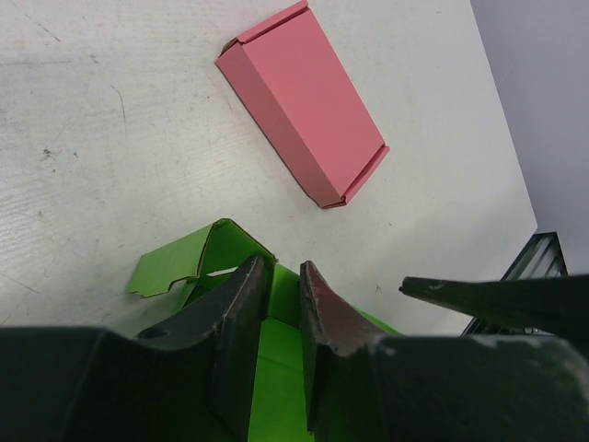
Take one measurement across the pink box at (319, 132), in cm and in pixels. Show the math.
Real size ≈ 12.8 cm
Edge pixels: (257, 26), (354, 193)
Size in the image = √((354 - 257)² + (193 - 26)²) = 193 px
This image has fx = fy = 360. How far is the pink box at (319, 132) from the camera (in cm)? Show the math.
Depth = focal length · real size / size in the image = 360 · 12.8 / 193 = 23.9 cm
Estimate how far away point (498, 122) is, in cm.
53.8
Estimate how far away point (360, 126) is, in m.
0.280
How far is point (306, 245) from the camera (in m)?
0.261
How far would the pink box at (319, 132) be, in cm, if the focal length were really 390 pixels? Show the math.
Depth = focal length · real size / size in the image = 390 · 12.8 / 193 = 25.9 cm
